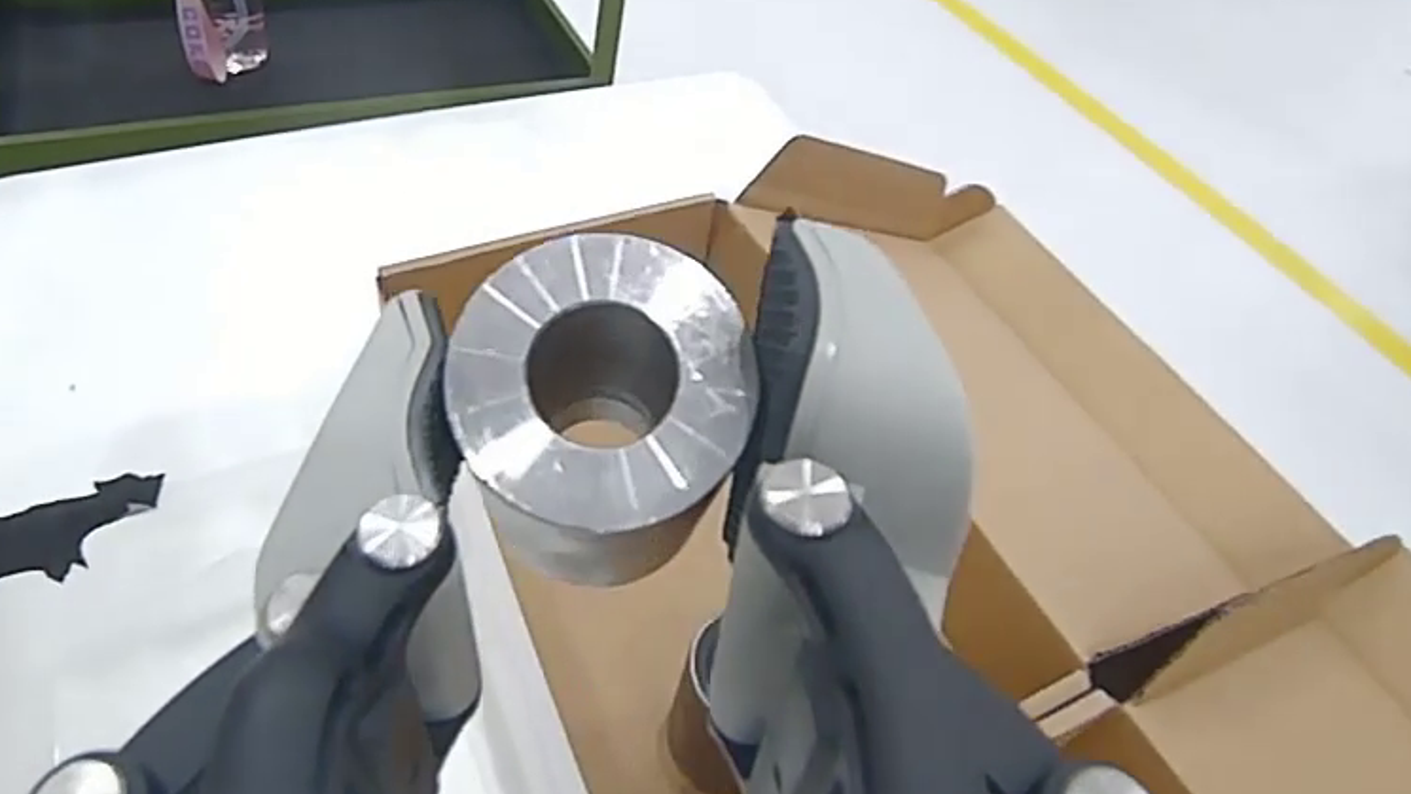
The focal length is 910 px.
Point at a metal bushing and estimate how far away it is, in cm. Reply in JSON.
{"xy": [627, 499], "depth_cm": 10.6}
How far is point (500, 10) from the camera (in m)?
1.193
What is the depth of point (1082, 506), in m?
0.458
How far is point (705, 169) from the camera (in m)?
0.674
